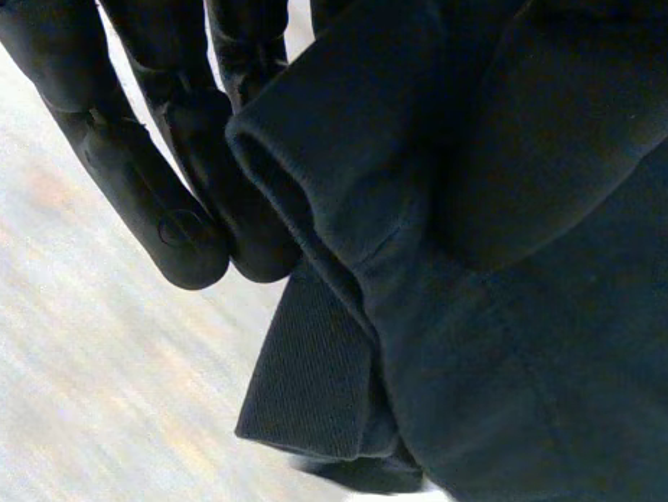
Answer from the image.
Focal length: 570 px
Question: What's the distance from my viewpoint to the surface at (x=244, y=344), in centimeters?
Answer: About 53.5 cm.

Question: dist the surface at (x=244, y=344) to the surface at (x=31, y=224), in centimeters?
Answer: About 21.9 cm.

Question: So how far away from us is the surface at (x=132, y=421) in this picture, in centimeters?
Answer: About 51.3 cm.

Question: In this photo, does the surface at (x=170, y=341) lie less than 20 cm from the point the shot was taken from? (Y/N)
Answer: N.

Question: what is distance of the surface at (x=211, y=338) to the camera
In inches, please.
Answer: About 20.8 in.

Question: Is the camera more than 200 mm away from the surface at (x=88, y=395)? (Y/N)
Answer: Y.

